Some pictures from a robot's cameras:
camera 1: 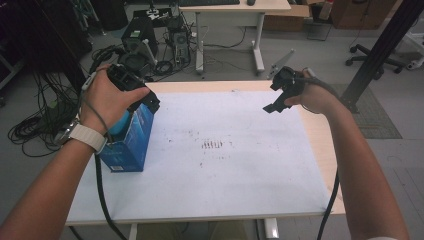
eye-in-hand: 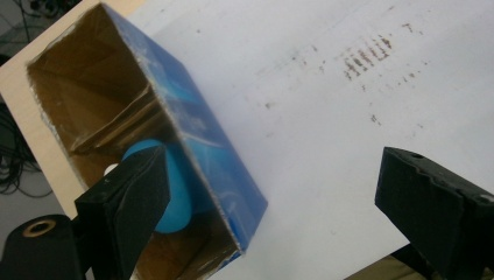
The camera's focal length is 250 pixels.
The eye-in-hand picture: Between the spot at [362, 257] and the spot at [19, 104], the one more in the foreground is the spot at [362, 257].
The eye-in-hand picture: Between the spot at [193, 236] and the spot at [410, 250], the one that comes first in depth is the spot at [193, 236].
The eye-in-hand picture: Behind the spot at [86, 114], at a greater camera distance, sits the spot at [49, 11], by 89.1 centimeters.
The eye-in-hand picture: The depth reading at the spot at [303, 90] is 35.5 centimeters.
